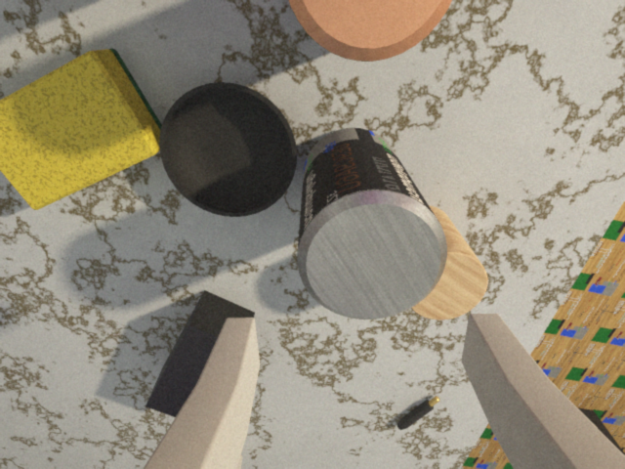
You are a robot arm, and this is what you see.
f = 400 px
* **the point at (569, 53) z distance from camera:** 246 mm
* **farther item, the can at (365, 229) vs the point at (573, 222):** The point at (573, 222)
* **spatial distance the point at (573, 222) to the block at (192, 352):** 301 mm
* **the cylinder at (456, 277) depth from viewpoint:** 237 mm
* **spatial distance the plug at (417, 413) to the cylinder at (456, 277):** 206 mm
